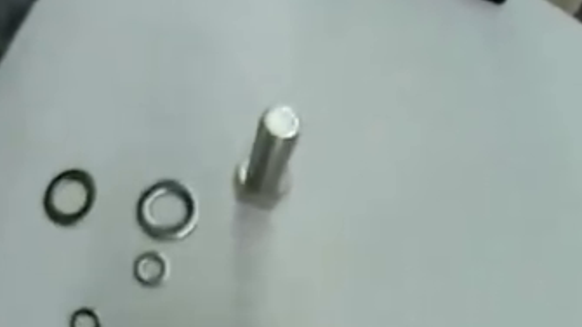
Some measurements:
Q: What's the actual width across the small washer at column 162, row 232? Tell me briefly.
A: The small washer at column 162, row 232 has a width of 0.034 m.
